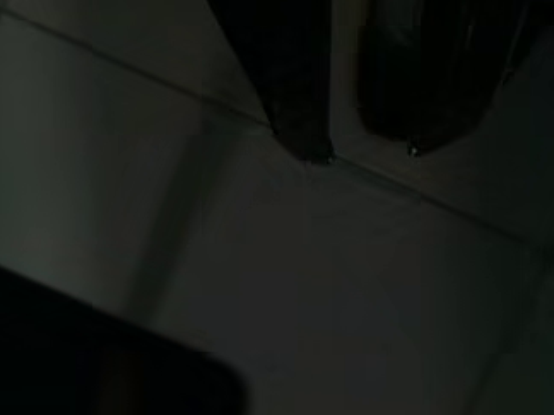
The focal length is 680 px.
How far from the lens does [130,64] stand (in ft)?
2.28

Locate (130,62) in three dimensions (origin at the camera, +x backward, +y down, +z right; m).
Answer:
(-0.694, -0.146, -0.146)

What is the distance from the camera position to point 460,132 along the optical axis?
9.3 cm

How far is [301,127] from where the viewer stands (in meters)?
0.09

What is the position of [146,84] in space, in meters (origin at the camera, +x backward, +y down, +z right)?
(-0.692, -0.123, -0.130)

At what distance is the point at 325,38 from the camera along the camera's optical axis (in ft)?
0.26

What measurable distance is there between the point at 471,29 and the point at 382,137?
60.6 cm

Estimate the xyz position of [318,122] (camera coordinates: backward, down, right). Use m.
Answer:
(-0.094, -0.012, 0.006)

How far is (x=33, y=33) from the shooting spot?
699 millimetres

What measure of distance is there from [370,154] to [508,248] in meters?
0.17

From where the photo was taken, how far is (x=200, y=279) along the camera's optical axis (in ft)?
2.30

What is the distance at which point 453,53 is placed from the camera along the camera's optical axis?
7.9 centimetres

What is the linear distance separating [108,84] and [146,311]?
235mm

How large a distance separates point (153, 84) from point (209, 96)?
5.8 cm

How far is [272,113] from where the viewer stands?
0.09 meters

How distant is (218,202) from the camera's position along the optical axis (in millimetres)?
695
